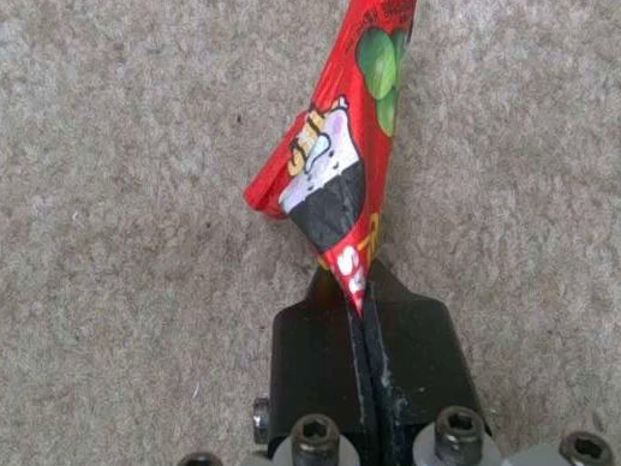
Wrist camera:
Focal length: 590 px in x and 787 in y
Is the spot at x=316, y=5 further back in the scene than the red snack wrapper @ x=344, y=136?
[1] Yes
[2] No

1

